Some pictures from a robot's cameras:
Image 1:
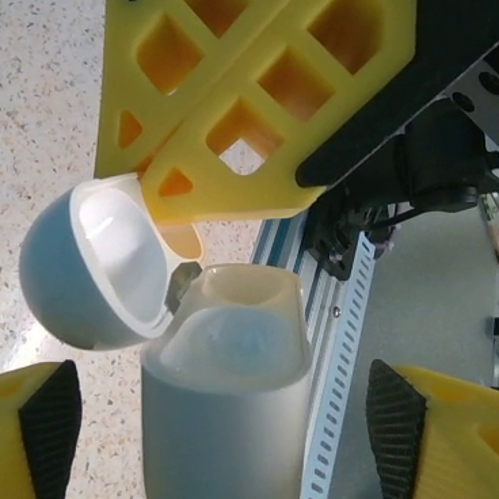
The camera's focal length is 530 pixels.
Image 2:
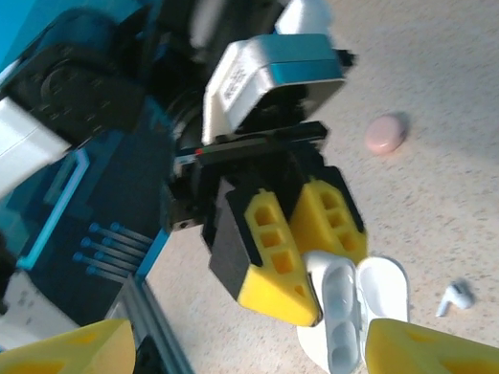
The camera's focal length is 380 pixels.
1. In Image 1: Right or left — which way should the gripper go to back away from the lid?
right
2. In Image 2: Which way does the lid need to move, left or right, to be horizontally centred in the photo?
left
